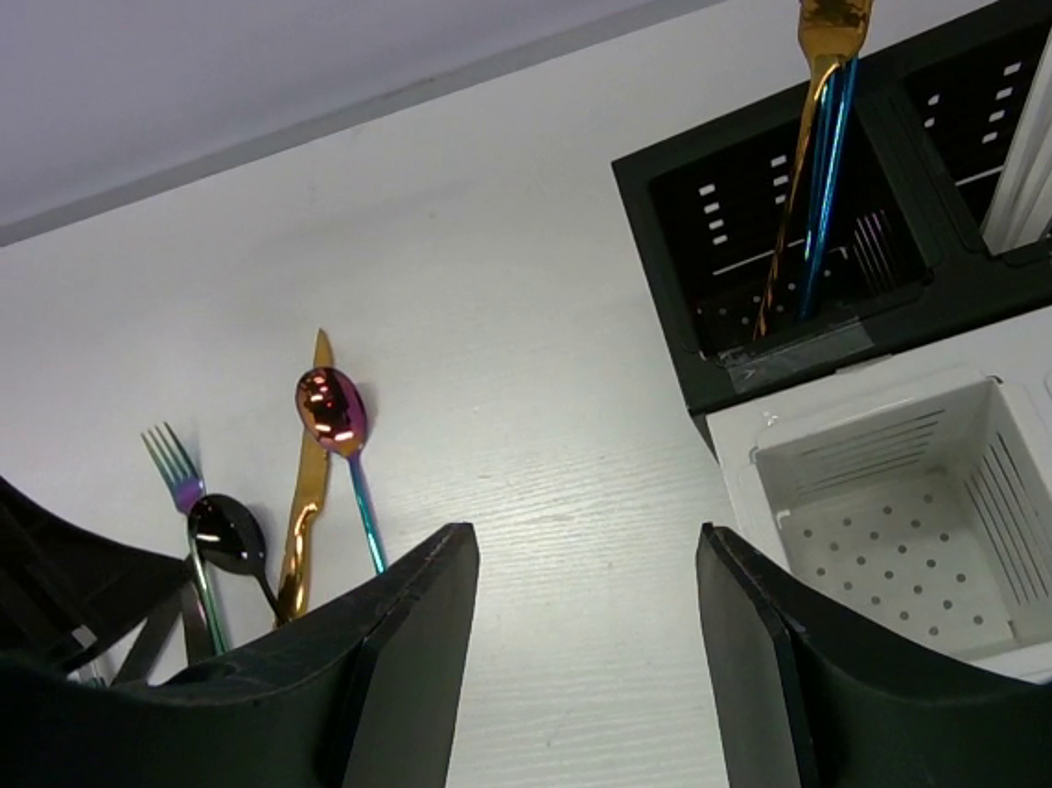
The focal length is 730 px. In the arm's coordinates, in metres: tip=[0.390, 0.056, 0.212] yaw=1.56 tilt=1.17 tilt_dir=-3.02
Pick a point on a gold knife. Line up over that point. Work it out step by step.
Gold knife: at (314, 459)
Going straight down, the gripper lands at: (721, 608)
Offset right in the picture ≈ -0.236 m
Offset up in the picture ≈ 0.090 m
Picture right, in the arm's axes = (cos(yaw), sin(yaw)) = (cos(1.56), sin(1.56)) = (0.011, 1.000)
Picture up, in the arm's axes = (-sin(yaw), cos(yaw)) = (-1.000, 0.011)
Move = offset right × picture right + offset up × picture up = -0.236 × (0.011, 1.000) + 0.090 × (-1.000, 0.011) = (-0.093, -0.235) m
Target = tip + move = (0.390, 0.056) + (-0.093, -0.235) = (0.297, -0.179) m
Distance to move = √((-0.093)² + (-0.235)²) = 0.253 m
Lined up before the move (within 0.02 m)? 0.253 ≥ 0.02, so no
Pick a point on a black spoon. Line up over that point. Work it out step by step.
Black spoon: at (223, 529)
Going straight down, the gripper lands at: (721, 608)
Offset right in the picture ≈ -0.279 m
Offset up in the picture ≈ 0.047 m
Picture right, in the arm's axes = (cos(yaw), sin(yaw)) = (cos(1.56), sin(1.56)) = (0.011, 1.000)
Picture up, in the arm's axes = (-sin(yaw), cos(yaw)) = (-1.000, 0.011)
Move = offset right × picture right + offset up × picture up = -0.279 × (0.011, 1.000) + 0.047 × (-1.000, 0.011) = (-0.050, -0.278) m
Target = tip + move = (0.390, 0.056) + (-0.050, -0.278) = (0.340, -0.222) m
Distance to move = √((-0.050)² + (-0.278)²) = 0.282 m
Lined up before the move (within 0.02 m)? 0.282 ≥ 0.02, so no
